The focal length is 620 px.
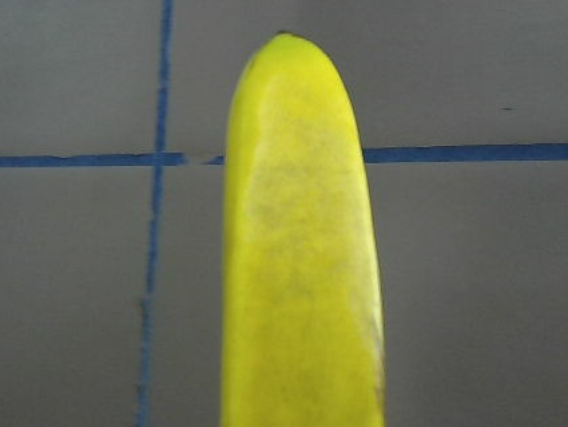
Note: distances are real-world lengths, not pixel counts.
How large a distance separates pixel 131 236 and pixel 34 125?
15.0cm

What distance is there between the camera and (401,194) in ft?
1.33

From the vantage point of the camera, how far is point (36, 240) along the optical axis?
0.52m

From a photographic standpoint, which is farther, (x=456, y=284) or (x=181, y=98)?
(x=181, y=98)

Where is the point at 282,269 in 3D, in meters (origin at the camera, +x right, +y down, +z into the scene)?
(0.000, 0.011, 0.123)

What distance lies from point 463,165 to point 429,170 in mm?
20

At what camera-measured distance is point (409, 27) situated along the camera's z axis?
413 millimetres

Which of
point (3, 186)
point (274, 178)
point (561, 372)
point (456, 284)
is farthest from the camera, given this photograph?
point (3, 186)

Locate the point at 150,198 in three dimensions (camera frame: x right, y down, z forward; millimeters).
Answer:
(-105, -11, 480)

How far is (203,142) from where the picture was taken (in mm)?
466

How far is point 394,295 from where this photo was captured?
402 mm

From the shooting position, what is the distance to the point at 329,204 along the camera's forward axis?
0.417 feet

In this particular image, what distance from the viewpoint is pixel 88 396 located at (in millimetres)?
485

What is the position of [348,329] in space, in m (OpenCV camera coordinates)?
(0.012, 0.022, 0.122)

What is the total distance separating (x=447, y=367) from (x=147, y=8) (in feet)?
1.16

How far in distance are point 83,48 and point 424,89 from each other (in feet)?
0.97

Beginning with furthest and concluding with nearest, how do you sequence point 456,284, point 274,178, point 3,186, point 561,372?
point 3,186 → point 456,284 → point 561,372 → point 274,178

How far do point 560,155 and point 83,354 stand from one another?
0.37 m

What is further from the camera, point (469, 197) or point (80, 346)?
point (80, 346)

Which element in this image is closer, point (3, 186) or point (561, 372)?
point (561, 372)

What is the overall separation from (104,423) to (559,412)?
31.6 centimetres

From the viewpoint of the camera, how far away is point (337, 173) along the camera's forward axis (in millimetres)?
129

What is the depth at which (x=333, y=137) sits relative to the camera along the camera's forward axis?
13.2 cm
